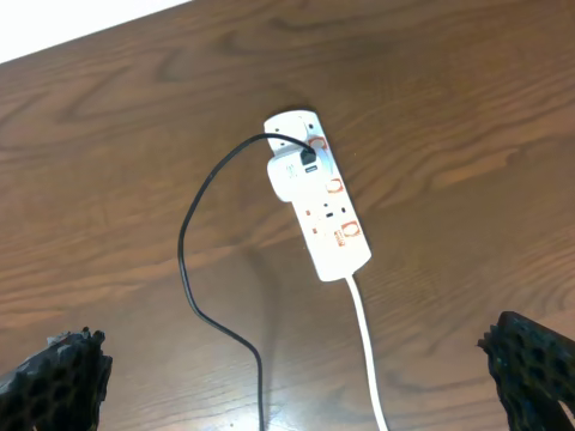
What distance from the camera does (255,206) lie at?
481 millimetres

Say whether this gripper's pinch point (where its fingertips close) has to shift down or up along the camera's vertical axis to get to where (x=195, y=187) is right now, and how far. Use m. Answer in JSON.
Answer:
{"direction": "up", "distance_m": 0.070}

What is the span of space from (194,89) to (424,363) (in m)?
0.441

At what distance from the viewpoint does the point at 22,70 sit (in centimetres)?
52.1

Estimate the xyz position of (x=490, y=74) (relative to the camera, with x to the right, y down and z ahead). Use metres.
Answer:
(0.261, -0.181, 0.497)

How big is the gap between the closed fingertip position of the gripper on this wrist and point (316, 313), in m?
0.375

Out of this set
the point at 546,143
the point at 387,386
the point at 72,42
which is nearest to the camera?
the point at 387,386

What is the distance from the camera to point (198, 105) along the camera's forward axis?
50.3cm

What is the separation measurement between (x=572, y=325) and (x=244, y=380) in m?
0.383

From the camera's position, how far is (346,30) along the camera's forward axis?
0.512m

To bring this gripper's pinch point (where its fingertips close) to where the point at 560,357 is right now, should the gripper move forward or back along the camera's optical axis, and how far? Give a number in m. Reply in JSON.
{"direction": "back", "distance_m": 0.025}

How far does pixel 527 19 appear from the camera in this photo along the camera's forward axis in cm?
50.7

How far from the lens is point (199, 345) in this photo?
0.458 meters

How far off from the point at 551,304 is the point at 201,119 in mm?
479

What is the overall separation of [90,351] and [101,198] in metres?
0.444

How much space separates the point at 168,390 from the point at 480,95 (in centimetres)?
52.8

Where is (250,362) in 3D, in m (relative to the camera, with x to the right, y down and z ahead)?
(-0.043, 0.171, 0.453)

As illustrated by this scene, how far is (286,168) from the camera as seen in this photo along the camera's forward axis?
1.397 ft

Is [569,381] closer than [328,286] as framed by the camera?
Yes

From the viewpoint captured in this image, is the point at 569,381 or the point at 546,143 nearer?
the point at 569,381

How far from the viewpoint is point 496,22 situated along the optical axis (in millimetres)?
508

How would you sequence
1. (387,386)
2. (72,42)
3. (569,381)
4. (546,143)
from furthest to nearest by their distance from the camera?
(72,42), (546,143), (387,386), (569,381)

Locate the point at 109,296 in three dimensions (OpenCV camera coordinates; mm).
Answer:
(-217, 99, 471)

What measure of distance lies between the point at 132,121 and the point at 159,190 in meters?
0.102

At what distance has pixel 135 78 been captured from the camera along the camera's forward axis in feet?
1.681

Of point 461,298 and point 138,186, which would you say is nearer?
point 461,298

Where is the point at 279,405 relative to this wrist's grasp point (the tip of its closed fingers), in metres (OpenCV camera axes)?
(-0.008, 0.183, 0.350)
